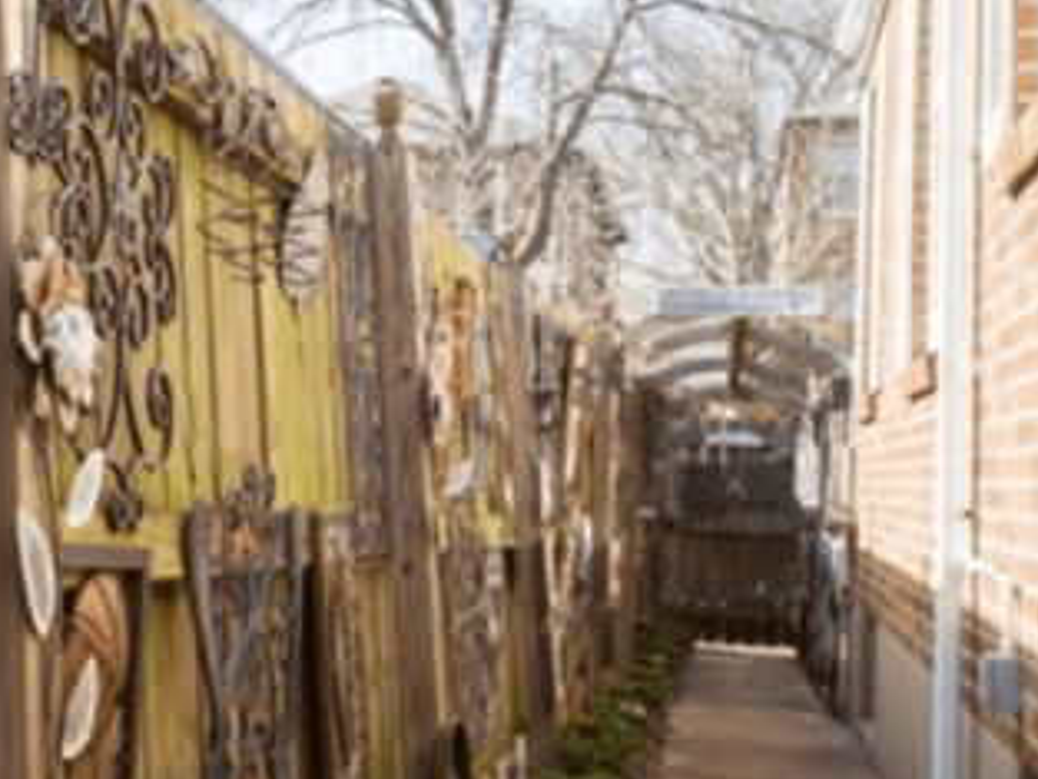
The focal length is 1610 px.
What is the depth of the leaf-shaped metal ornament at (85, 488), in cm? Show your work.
Endpoints: (97, 447), (75, 528)
Physical size ~ 11.4 cm
Apparent size = sqrt((97 - 75)**2 + (528 - 447)**2) = 84 px
Distance from the camera = focal length * physical size / apparent size = 1610 * 11.4 / 84 = 218.5 cm
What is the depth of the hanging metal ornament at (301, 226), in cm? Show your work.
Endpoints: (316, 151), (300, 303)
Physical size ~ 33.5 cm
Apparent size = sqrt((316 - 300)**2 + (303 - 151)**2) = 153 px
Distance from the camera = focal length * physical size / apparent size = 1610 * 33.5 / 153 = 352.5 cm
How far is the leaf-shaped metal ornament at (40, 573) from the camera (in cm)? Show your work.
Endpoints: (26, 507), (45, 638)
Physical size ~ 16.3 cm
Apparent size = sqrt((45 - 26)**2 + (638 - 507)**2) = 132 px
Distance from the camera = focal length * physical size / apparent size = 1610 * 16.3 / 132 = 198.8 cm
